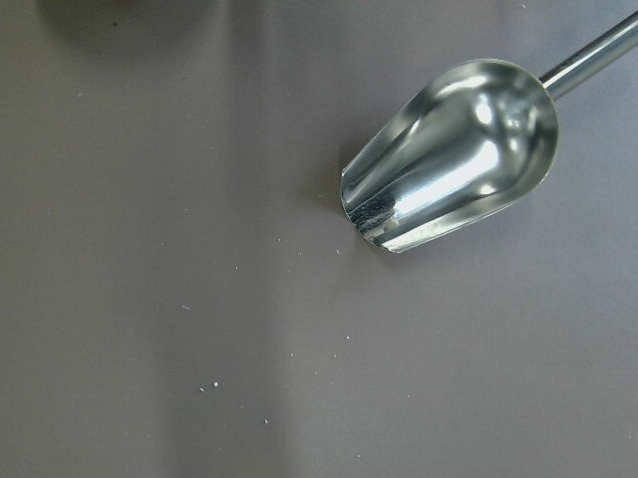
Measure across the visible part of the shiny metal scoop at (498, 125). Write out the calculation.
Actual span ≈ 9.3 cm
Endpoints: (467, 63), (530, 189)
Span in pixels = √((530 − 467)² + (189 − 63)²) = 141 px
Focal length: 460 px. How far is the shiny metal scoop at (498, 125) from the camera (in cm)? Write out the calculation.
Depth = focal length × actual span / span in pixels = 460 × 9.3 / 141 = 30.3 cm
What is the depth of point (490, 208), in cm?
31.2
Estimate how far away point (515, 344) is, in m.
0.336
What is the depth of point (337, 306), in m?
0.337
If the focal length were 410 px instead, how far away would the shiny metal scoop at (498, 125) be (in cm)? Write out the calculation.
Depth = focal length × actual span / span in pixels = 410 × 9.3 / 141 = 27.0 cm
